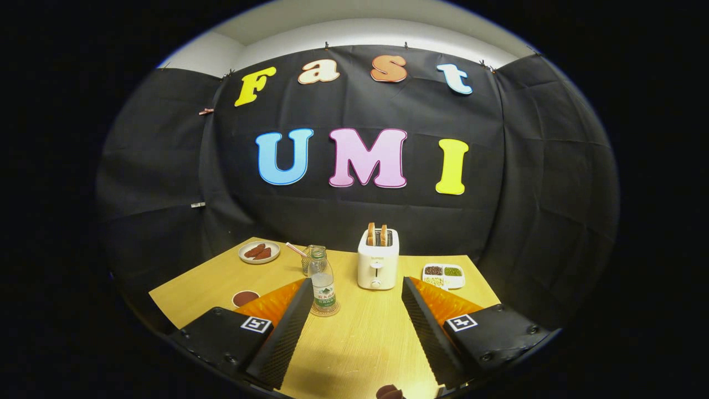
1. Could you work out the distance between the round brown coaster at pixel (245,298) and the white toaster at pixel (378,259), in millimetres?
From the round brown coaster at pixel (245,298) to the white toaster at pixel (378,259) it is 383 millimetres.
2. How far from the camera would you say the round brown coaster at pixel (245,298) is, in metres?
In this image, the depth of the round brown coaster at pixel (245,298) is roughly 0.333 metres.
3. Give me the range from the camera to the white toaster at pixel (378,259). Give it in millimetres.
The white toaster at pixel (378,259) sits 480 millimetres from the camera.
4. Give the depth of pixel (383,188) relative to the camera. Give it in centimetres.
Measured from the camera, pixel (383,188) is 78.2 centimetres away.
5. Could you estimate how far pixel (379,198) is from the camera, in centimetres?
Pixel (379,198) lies at roughly 79.4 centimetres from the camera.
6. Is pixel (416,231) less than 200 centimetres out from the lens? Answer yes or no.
Yes.
